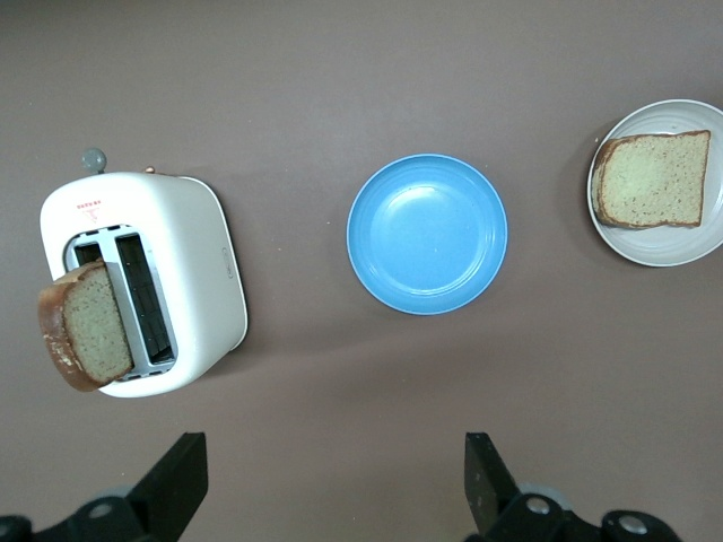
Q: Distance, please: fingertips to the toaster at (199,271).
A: 33.9 cm.
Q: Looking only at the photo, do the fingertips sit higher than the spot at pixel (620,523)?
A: Yes.
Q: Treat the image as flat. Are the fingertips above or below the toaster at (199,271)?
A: Below.
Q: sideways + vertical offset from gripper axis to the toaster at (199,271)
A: 16.3 cm left, 4.1 cm up.
